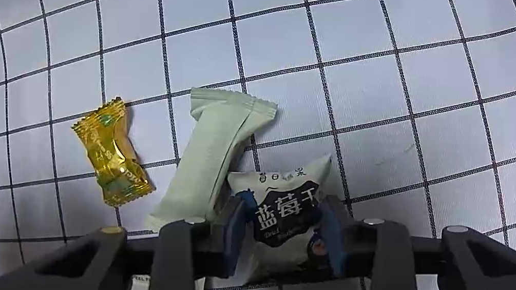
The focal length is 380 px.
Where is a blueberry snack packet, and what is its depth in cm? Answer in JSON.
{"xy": [282, 241], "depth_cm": 15.5}
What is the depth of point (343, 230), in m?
0.10
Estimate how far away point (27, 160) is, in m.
0.19
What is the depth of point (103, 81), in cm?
19.7
